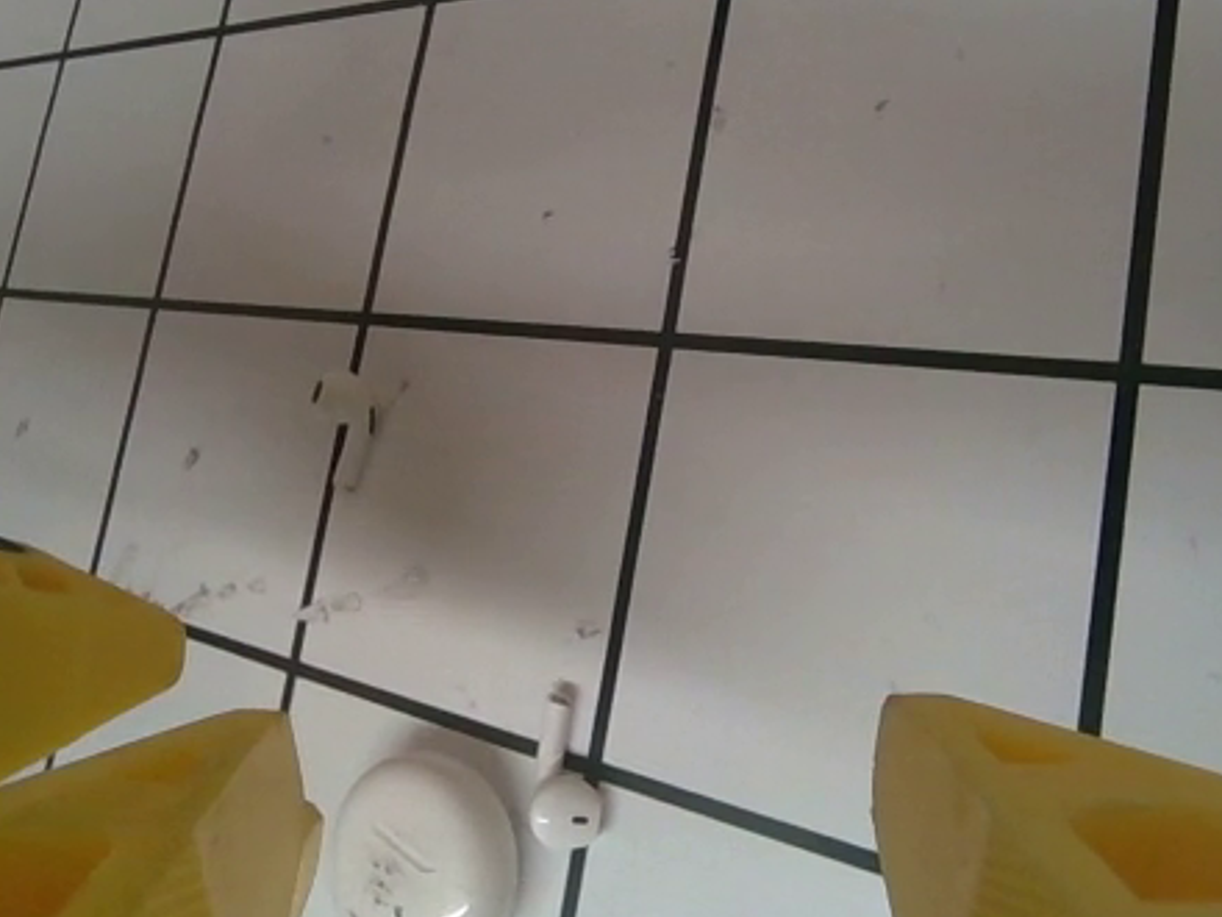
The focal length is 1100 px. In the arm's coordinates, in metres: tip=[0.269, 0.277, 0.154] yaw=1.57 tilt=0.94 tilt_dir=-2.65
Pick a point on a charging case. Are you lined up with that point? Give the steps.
Charging case: at (426, 868)
Going straight down, the gripper lands at: (993, 738)
Error right in the picture ≈ -0.122 m
Error up in the picture ≈ -0.026 m
Picture right, in the arm's axes = (cos(yaw), sin(yaw)) = (cos(1.57), sin(1.57)) = (0.001, 1.000)
Picture up, in the arm's axes = (-sin(yaw), cos(yaw)) = (-1.000, 0.001)
Move = error right × picture right + error up × picture up = -0.122 × (0.001, 1.000) + (-0.026) × (-1.000, 0.001) = (0.026, -0.122) m
Target = tip + move = (0.269, 0.277) + (0.026, -0.122) = (0.295, 0.155) m
Length of the move = √(0.026² + (-0.122)²) = 0.125 m
Lined up (within 0.02 m)? 0.125 ≥ 0.02, so no
